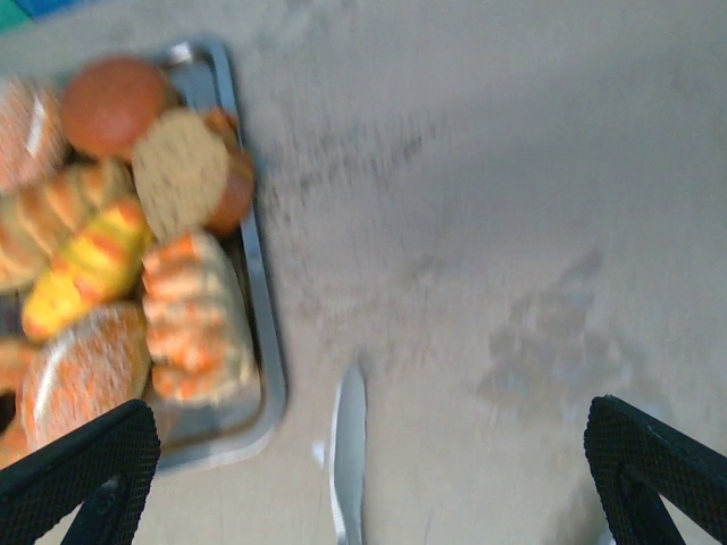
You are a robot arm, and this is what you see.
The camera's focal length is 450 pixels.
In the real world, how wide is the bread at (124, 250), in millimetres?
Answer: 51 millimeters.
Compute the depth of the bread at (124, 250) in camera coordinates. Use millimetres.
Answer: 318 millimeters.
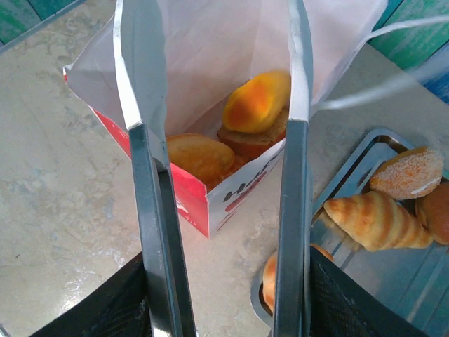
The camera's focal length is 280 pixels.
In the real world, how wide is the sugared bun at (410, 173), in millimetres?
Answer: 67 millimeters.
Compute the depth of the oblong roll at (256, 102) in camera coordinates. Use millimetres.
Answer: 308 millimeters.
